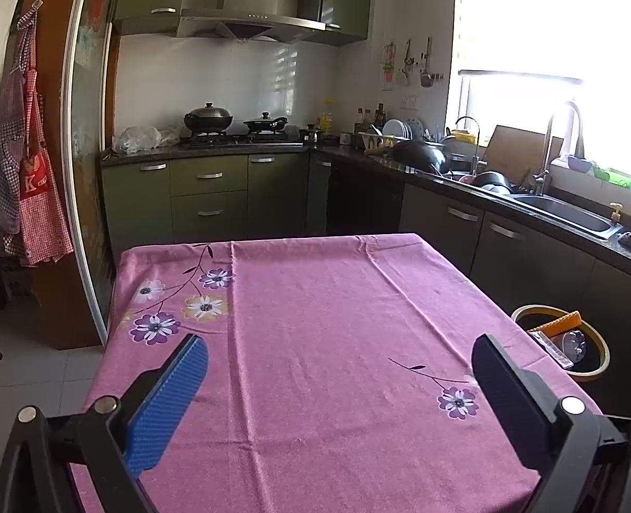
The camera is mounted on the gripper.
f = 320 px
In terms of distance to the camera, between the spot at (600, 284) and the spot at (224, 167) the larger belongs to the spot at (224, 167).
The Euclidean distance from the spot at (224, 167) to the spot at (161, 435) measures 188.3 cm.
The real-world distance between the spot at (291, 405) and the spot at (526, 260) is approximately 84.6 cm.
